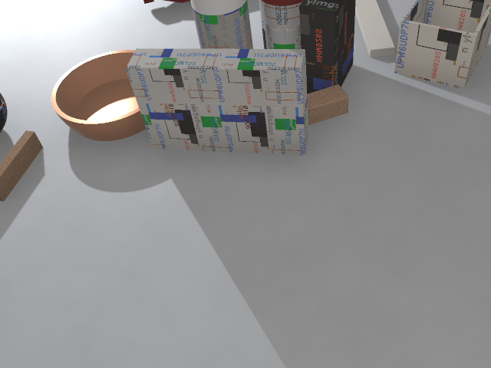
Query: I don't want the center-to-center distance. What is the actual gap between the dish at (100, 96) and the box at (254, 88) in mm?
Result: about 5 mm
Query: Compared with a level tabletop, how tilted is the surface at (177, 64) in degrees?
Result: about 1 degree
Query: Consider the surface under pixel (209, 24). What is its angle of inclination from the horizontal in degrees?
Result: about 90 degrees
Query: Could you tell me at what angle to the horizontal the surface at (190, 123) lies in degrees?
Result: about 90 degrees
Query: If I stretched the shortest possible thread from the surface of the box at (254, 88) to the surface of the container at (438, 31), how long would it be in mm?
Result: about 128 mm
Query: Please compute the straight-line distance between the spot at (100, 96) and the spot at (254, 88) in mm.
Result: about 220 mm
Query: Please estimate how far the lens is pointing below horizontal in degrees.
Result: about 48 degrees
